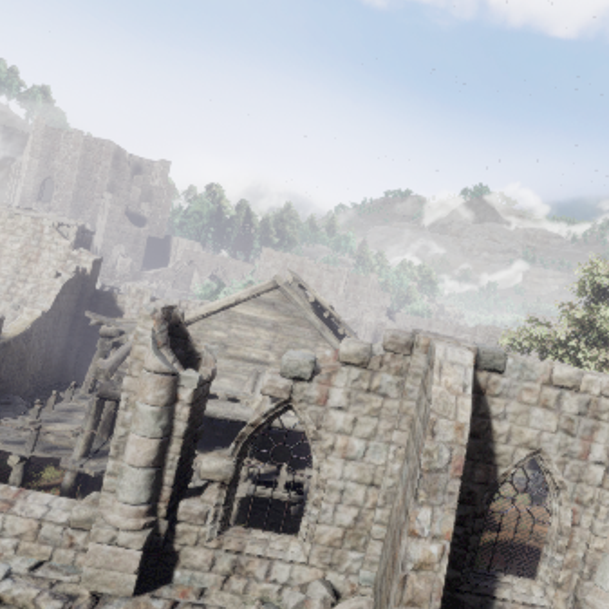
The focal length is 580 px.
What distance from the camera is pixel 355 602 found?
11.1 m

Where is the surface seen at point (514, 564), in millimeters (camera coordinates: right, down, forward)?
(7610, 9473, 19628)

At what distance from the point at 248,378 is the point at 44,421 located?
22.6 feet

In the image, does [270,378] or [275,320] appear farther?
[275,320]

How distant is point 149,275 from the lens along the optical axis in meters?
84.2

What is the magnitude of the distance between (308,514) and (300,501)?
6276 millimetres

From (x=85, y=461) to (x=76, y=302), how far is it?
19811mm

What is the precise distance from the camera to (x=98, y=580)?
460 inches

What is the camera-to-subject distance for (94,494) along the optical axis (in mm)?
13134

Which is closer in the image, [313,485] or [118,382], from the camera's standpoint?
[313,485]

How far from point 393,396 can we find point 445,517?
329 cm

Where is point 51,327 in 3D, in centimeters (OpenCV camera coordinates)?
(-1301, 138, 3407)

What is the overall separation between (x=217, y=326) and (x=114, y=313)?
19.0 metres

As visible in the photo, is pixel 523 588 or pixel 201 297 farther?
pixel 201 297

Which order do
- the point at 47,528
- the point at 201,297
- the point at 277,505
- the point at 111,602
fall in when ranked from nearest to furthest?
1. the point at 111,602
2. the point at 47,528
3. the point at 277,505
4. the point at 201,297

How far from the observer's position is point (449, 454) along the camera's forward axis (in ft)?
29.9

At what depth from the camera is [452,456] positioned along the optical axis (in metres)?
9.10

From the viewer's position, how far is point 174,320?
42.6 ft

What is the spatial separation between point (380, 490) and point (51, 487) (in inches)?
559

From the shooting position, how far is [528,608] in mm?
11645

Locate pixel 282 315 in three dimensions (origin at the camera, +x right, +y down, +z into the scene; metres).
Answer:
(-0.57, 0.44, 20.57)

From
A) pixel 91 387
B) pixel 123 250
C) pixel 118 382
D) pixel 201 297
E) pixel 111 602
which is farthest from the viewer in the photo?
pixel 123 250

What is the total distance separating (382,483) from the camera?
11684 millimetres
